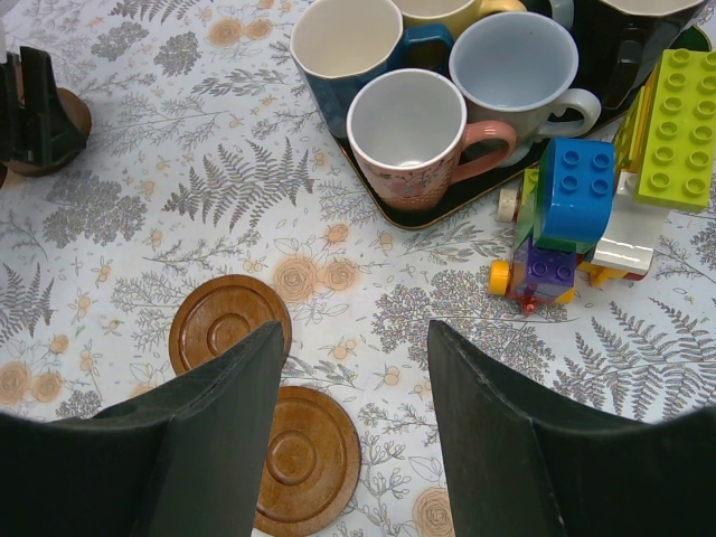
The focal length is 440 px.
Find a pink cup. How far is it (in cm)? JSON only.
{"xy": [408, 129], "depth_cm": 33.4}
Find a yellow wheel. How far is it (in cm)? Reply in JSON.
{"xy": [500, 267], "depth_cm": 33.8}
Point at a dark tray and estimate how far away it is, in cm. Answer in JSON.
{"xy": [461, 195], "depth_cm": 36.0}
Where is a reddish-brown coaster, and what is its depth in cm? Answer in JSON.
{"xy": [311, 467], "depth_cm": 33.7}
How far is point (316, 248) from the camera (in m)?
0.397
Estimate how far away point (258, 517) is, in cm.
32.9
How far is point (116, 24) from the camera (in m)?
0.533
